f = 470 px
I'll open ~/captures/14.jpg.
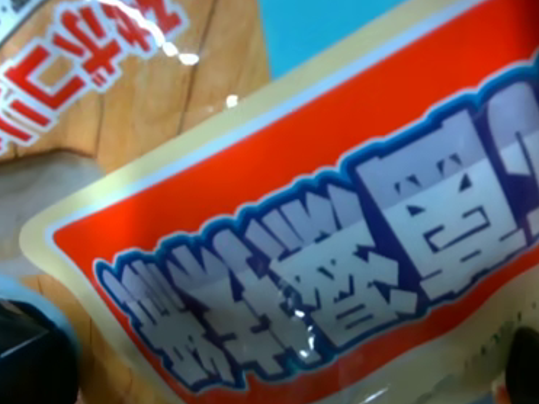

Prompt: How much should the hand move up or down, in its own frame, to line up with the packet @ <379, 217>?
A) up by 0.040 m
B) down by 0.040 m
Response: A

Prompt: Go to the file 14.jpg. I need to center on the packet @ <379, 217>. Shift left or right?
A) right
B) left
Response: A

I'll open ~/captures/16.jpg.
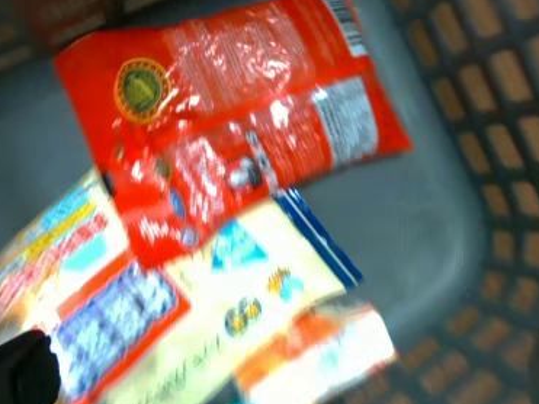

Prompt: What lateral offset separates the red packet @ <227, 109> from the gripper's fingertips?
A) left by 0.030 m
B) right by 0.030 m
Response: A

